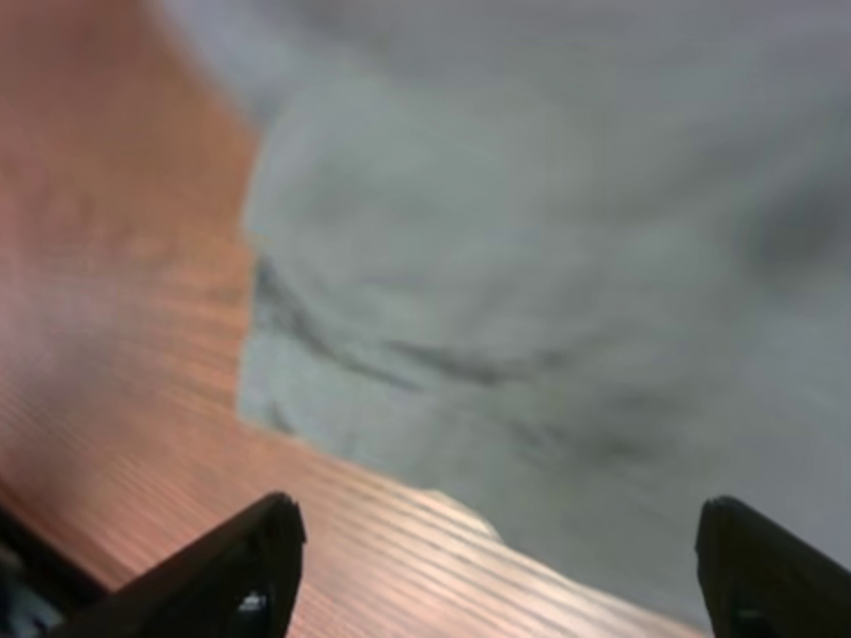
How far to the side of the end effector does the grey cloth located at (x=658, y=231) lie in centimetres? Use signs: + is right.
+6
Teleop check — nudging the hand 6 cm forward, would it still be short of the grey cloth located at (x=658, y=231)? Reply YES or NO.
YES
